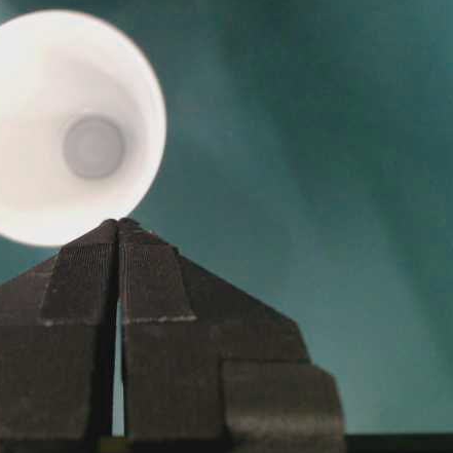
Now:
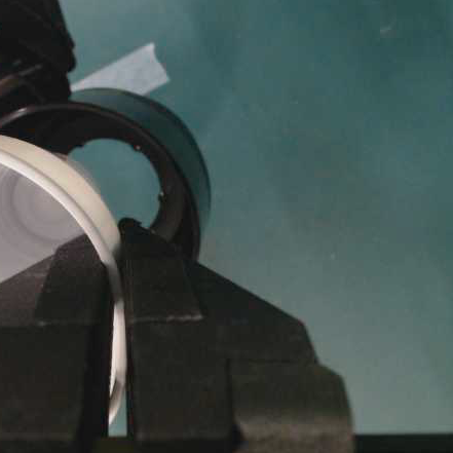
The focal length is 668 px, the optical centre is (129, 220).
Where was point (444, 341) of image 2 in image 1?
[342, 224]
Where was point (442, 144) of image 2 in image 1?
[338, 21]
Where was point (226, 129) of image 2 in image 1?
[135, 3]
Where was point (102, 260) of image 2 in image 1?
moved
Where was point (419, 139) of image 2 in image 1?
[317, 16]
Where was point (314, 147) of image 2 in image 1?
[218, 22]
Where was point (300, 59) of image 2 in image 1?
out of view
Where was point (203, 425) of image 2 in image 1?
on the gripper
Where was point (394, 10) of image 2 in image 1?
out of view
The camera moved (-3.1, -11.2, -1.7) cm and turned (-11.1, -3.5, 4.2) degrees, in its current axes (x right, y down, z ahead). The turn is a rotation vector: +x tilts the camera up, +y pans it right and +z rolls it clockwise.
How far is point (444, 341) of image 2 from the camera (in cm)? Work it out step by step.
In image 1: (342, 224)
Lens distortion: small
Corrected for the turn = (342, 224) rotated by (11.1, 3.5, -4.2) degrees = (388, 74)
Disparity in y = 74 - 341 = -267 px
Pixels from centre = 74 - 220 = -146 px
Depth = (focal length * move down - pixels from centre * move ahead) / disparity = (668 * (-11.2) - (-146) * (-1.7)) / (-267) = (-7481.6 - 248.2) / (-267) = -7729.8 / (-267) = 29.0 cm
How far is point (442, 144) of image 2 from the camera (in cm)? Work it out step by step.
In image 1: (338, 21)
Lens distortion: small
Corrected for the turn = (338, 21) rotated by (11.1, 3.5, -4.2) degrees = (382, -156)
Disparity in y = -156 - 144 = -300 px
Pixels from centre = -156 - 220 = -376 px
Depth = (focal length * move down - pixels from centre * move ahead) / disparity = (668 * (-11.2) - (-376) * (-1.7)) / (-300) = (-7481.6 - 639.2) / (-300) = -8120.8 / (-300) = 27.1 cm
